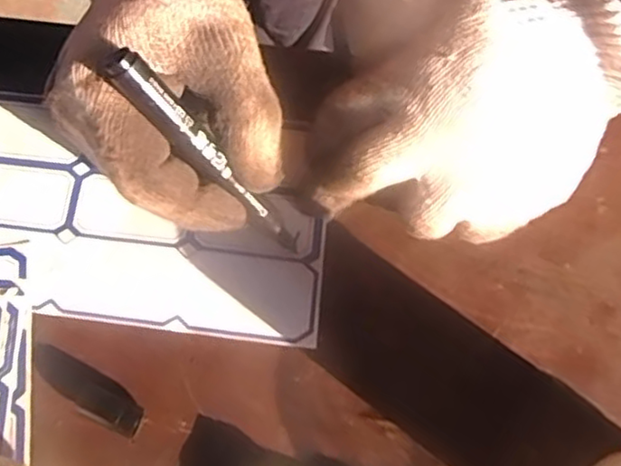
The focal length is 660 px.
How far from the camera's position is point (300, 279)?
346 mm

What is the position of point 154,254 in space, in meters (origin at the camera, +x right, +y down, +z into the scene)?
(-0.083, 0.010, 0.343)

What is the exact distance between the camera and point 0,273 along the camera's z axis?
336mm

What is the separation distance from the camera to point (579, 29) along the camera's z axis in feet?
0.993

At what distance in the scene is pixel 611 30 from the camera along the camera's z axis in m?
0.296

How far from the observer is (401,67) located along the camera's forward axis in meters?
0.295

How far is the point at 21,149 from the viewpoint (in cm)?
35.0

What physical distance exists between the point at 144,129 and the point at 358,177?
0.321ft

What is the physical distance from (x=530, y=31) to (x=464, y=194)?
0.079 meters

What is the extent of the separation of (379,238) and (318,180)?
51 millimetres

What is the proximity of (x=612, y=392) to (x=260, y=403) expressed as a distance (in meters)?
0.167

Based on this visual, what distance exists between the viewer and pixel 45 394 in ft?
1.073

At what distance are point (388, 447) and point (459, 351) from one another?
17.2cm

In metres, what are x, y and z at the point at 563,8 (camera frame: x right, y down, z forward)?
(0.114, -0.103, 0.302)

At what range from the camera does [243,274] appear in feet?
1.131

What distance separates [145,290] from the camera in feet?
1.111

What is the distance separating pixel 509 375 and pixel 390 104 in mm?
243

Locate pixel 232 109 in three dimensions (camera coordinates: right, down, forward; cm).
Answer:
(-3.5, -5.5, 28.1)
